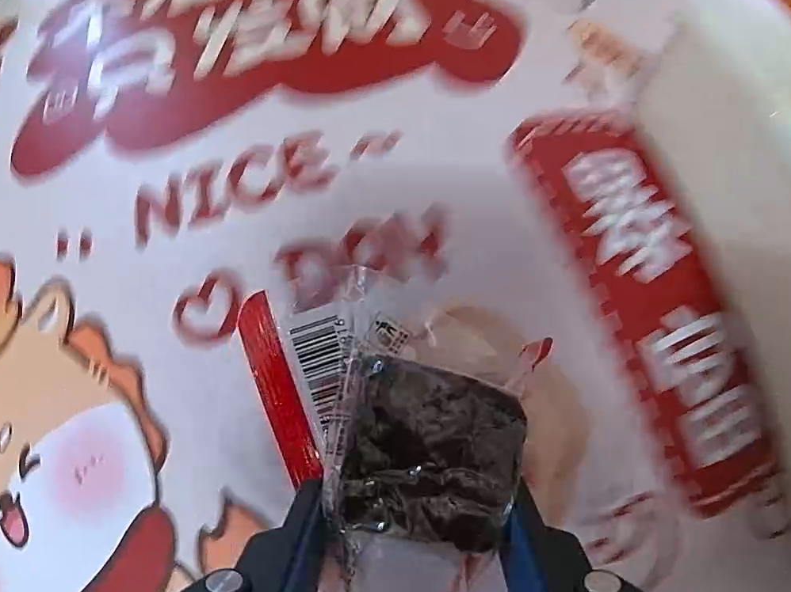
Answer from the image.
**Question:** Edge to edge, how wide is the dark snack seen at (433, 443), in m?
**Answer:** About 0.04 m.

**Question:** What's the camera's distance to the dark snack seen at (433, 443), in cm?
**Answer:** About 10 cm.

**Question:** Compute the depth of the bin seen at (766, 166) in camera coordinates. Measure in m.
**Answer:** About 0.15 m.

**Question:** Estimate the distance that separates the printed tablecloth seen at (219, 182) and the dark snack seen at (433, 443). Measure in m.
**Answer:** About 0.15 m.

